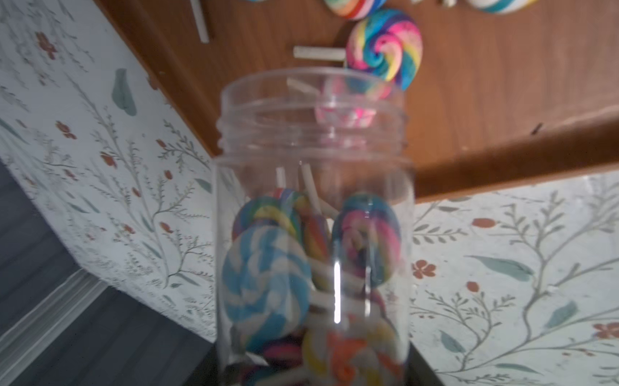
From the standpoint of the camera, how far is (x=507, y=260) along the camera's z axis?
127 mm

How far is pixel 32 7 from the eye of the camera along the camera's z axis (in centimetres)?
13.3

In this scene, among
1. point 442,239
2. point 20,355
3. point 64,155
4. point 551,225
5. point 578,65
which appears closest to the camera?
point 578,65

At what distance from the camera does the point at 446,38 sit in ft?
0.257

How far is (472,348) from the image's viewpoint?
18.6 cm

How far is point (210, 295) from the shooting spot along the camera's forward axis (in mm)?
320

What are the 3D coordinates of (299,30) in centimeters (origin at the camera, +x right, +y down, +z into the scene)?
(-0.4, -5.7, 9.1)

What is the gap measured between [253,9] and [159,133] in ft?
0.354

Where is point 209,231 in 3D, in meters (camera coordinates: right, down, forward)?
(-0.090, 0.033, 0.218)

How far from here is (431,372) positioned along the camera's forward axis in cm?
6.7

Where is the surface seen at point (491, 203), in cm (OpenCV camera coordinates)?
(8.3, 0.5, 11.1)

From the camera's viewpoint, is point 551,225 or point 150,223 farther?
point 150,223

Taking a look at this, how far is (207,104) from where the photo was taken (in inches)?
4.97

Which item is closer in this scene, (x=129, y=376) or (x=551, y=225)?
(x=551, y=225)

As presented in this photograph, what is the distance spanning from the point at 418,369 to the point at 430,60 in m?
0.090

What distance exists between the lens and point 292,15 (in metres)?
0.089

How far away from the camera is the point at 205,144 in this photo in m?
0.133

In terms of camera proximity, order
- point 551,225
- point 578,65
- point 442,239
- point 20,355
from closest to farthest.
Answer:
1. point 578,65
2. point 551,225
3. point 442,239
4. point 20,355

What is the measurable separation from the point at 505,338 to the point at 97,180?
1.176 ft

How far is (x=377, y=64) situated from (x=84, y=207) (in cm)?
36.0

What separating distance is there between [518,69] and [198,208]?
20.5 centimetres

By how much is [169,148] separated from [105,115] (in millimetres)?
51

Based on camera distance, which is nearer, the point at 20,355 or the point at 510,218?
the point at 510,218
